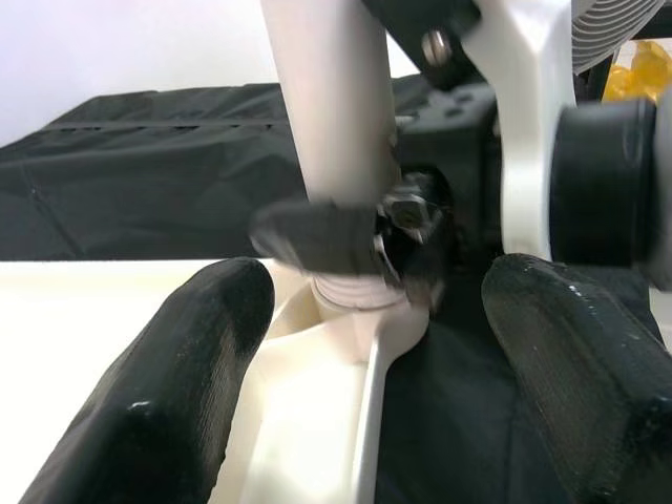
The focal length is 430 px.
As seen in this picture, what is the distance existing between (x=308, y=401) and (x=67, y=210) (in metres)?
0.271

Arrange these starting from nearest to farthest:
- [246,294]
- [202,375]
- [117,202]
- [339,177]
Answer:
1. [202,375]
2. [246,294]
3. [339,177]
4. [117,202]

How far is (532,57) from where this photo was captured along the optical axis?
0.091 meters

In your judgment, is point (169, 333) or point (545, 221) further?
point (545, 221)

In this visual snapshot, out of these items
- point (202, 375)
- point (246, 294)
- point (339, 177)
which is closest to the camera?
point (202, 375)

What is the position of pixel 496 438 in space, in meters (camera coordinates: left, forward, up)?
(-0.056, 0.152, -0.067)

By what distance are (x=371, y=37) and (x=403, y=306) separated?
99 millimetres

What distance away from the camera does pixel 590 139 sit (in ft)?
0.338

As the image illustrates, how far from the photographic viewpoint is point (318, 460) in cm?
15.0

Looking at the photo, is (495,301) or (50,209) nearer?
(495,301)

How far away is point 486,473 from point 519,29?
0.134 metres

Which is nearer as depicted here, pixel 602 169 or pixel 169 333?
pixel 169 333

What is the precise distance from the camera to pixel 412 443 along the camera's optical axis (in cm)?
15.5

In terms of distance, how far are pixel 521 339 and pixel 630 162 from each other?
0.051 metres

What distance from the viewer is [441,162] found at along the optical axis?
0.112 m

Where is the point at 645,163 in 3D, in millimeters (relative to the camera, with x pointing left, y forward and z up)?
(-71, 98, 21)

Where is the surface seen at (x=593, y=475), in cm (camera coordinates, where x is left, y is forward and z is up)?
(-3.8, 6.3, -3.3)

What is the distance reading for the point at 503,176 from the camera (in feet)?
0.348

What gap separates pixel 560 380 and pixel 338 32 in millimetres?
103

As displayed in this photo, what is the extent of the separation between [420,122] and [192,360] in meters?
0.086

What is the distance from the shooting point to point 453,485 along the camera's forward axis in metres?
0.143

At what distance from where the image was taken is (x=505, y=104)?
3.95 inches

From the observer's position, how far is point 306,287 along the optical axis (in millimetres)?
189
